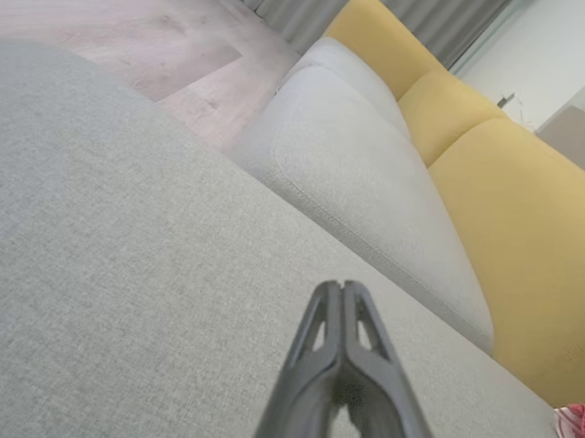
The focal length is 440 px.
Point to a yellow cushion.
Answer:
[568,255]

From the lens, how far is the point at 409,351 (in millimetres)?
395

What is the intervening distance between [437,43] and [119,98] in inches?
139.26

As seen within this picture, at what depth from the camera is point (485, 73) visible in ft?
9.037

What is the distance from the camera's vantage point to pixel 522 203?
1048 millimetres

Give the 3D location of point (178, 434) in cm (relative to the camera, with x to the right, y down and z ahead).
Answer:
(-5.5, 10.4, 20.6)

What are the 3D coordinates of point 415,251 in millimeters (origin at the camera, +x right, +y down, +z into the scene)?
(212, 56, 731)

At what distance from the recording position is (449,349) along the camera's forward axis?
462 mm

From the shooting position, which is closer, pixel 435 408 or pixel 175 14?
pixel 435 408

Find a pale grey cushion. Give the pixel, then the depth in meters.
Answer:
(375, 192), 0.768 meters

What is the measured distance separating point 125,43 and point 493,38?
2588mm

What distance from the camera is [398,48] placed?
267.7 centimetres

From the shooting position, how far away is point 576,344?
2.266 feet

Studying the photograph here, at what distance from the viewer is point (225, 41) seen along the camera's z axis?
7.664 feet

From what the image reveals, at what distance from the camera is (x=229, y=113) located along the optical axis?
164.6 cm

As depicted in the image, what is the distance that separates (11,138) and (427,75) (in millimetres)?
2642

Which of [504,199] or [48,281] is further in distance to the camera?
[504,199]

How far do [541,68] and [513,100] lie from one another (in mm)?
203

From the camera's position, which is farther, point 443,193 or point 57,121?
point 443,193
